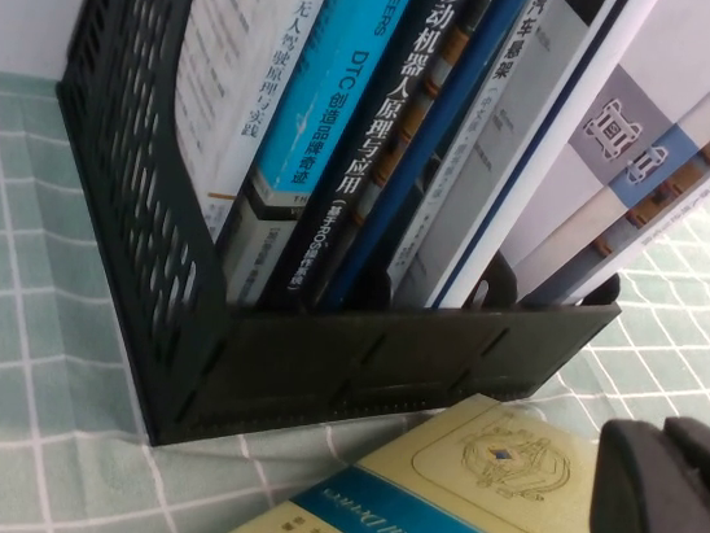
Quick one: depth of the spot at x=157, y=289?
=> 36.4 centimeters
I'd like the distance from the camera to the book at x=486, y=455.
=> 37.8 centimeters
Let me know whether the spot at x=86, y=79 is farther from the camera than 20 centimeters. True or false?
=> True
In this image, which is closer: the spot at x=90, y=123 or the spot at x=333, y=97?
=> The spot at x=333, y=97
Is the spot at x=543, y=285 set back farther from the camera than the spot at x=231, y=184? True or false?
=> True
Roughly how far is the spot at x=90, y=123 from the book at x=486, y=455 in the actual scene?
=> 28.1 centimeters
